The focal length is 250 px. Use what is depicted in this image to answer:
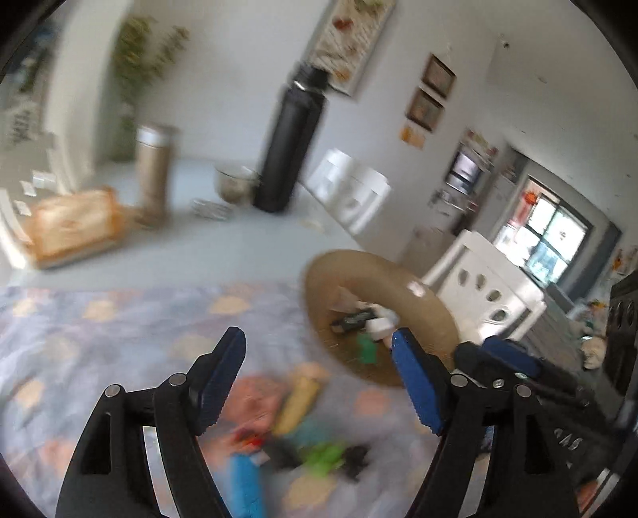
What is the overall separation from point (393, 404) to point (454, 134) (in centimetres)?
164.0

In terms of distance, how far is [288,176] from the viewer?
552 mm

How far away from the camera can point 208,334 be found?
0.278 meters

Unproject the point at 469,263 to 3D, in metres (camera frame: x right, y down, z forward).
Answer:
(0.480, -0.008, 0.661)

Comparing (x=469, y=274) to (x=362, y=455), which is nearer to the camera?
(x=362, y=455)

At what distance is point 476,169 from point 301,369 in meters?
4.834

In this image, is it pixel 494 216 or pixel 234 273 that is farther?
pixel 494 216

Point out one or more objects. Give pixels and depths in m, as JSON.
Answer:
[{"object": "metal bowl", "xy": [235, 185], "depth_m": 0.545}, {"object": "round woven basket", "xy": [435, 315], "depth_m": 0.390}, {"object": "gold tumbler", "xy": [154, 171], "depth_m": 0.338}, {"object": "black toy", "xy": [355, 462], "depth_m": 0.190}, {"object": "tall black flask", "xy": [287, 148], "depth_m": 0.511}, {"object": "yellow stick", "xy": [297, 403], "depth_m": 0.238}]

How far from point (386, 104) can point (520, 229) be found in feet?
15.766

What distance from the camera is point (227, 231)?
482 mm

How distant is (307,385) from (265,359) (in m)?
0.062

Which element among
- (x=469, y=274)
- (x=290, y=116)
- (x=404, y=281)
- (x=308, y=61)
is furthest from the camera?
(x=308, y=61)

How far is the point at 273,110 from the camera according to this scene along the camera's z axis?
81.0 centimetres

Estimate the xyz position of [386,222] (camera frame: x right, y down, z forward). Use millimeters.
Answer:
(463, -283, 1543)

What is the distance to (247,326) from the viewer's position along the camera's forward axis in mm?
311

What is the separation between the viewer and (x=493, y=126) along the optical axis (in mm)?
2968

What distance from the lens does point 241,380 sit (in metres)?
0.230

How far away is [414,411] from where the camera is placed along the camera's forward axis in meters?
0.277
